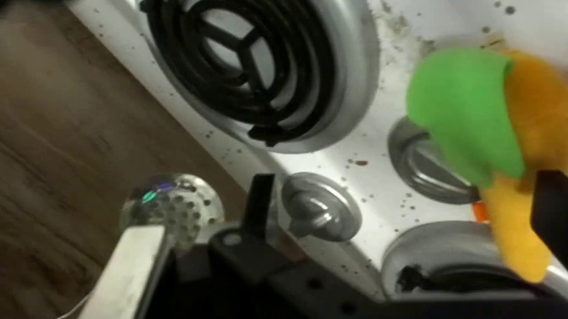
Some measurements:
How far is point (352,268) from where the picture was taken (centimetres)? 30.2
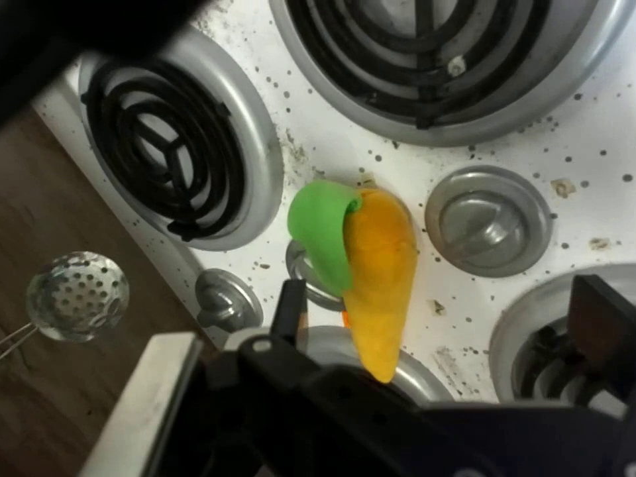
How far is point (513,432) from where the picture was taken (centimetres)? 8.3
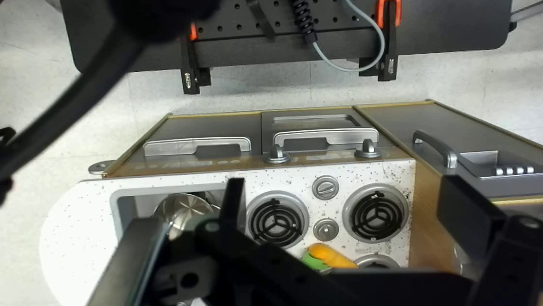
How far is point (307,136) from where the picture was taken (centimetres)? 83.7
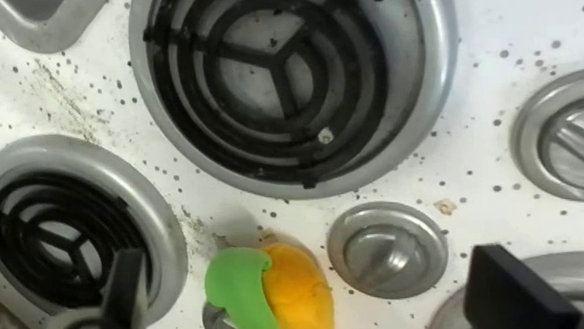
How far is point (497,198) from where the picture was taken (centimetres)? 25.9
